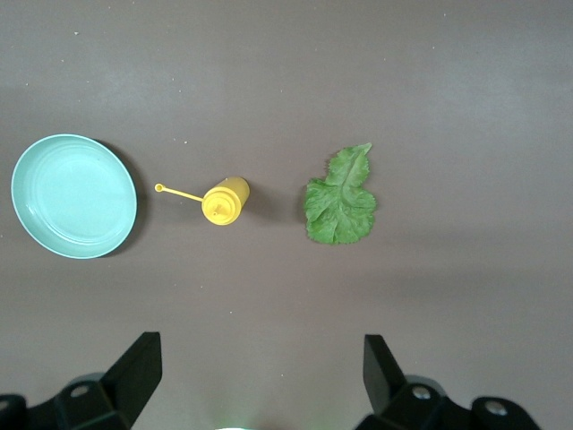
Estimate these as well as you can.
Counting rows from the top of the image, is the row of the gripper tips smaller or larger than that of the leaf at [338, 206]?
Larger
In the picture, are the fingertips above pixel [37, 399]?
Yep
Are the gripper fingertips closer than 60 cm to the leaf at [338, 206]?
Yep
